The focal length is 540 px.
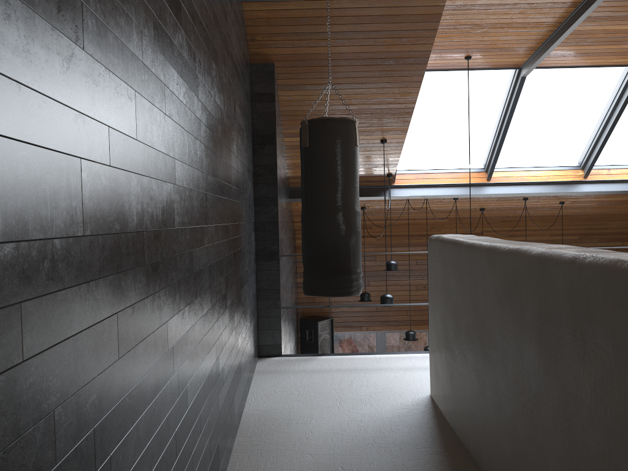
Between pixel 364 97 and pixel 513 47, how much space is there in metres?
1.66

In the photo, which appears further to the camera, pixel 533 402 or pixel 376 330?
pixel 376 330

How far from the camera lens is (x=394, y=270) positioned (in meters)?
6.99

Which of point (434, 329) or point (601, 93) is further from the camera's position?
point (601, 93)

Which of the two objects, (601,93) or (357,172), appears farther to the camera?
(601,93)

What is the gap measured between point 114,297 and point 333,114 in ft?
15.7

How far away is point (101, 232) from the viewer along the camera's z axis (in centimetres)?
106

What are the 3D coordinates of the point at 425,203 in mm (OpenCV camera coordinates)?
(1625, -454, 7940)

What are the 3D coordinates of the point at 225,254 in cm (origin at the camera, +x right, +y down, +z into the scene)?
(-46, 10, 285)

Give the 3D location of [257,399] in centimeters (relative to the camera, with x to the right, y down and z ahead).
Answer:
(-39, 114, 375)

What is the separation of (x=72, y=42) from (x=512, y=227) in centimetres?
888

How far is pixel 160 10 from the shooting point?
1.58 m

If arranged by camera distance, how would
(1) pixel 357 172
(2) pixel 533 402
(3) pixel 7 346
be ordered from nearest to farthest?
1. (3) pixel 7 346
2. (2) pixel 533 402
3. (1) pixel 357 172

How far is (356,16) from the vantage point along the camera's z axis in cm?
432

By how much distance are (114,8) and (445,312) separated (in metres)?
2.58

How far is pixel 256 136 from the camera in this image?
4860 millimetres

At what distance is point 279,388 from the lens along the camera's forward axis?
398cm

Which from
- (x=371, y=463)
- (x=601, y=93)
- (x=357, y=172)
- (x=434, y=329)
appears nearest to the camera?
(x=371, y=463)

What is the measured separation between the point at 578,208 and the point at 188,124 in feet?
25.4

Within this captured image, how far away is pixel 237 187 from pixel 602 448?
253 cm

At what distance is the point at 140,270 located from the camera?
1.31 meters

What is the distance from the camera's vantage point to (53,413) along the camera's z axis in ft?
2.75

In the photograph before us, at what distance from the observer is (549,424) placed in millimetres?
1822
